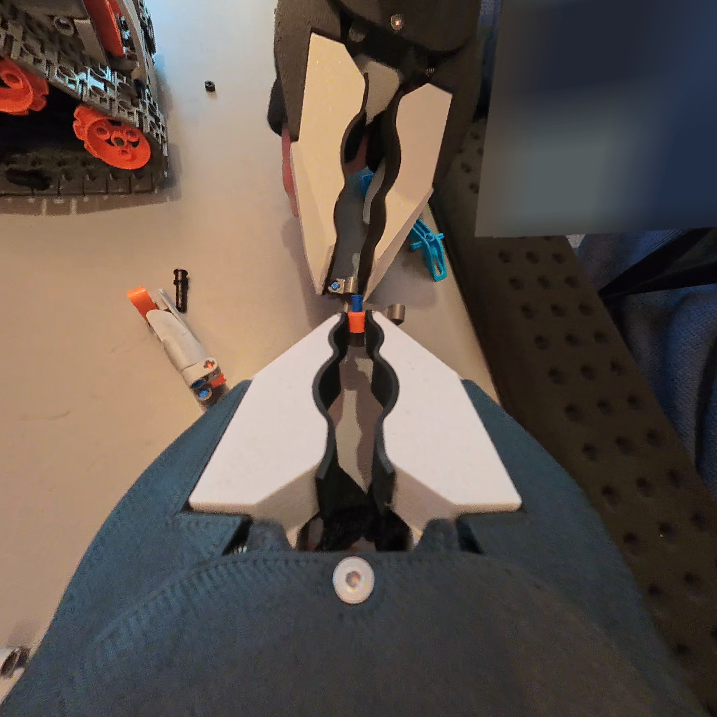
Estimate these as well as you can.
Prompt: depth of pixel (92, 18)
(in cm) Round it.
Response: 16 cm or so.

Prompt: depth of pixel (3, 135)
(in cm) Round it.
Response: 20 cm or so.

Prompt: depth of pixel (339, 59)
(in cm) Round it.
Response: 13 cm or so.

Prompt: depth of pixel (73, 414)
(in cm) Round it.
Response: 15 cm or so.

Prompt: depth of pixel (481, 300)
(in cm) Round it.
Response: 22 cm or so.

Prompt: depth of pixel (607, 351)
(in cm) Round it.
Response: 21 cm or so.

